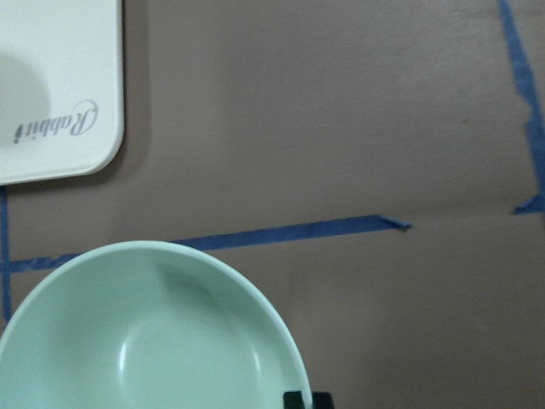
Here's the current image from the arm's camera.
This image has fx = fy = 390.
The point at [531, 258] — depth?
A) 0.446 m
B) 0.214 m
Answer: B
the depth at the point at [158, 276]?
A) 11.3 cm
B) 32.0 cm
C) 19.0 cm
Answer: C
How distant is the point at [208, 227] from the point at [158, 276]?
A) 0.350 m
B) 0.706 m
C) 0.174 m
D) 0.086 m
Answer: D
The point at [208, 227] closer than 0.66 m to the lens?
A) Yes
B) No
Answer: A
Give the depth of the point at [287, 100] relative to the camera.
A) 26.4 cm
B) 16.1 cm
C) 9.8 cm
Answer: A
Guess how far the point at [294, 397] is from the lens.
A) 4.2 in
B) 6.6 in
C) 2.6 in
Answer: B
